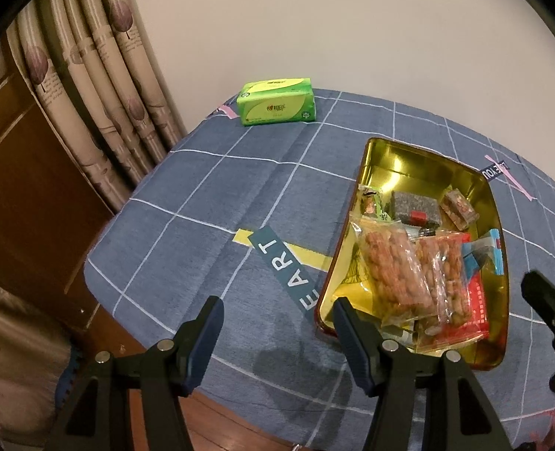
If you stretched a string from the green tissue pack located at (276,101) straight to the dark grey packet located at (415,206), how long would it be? approx. 279 millimeters
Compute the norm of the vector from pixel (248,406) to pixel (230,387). approx. 23 millimeters
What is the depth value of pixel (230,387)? approx. 156 millimeters
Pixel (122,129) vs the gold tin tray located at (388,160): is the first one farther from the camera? yes
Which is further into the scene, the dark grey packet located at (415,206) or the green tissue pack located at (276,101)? the green tissue pack
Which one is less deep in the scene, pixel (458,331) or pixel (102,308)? pixel (458,331)
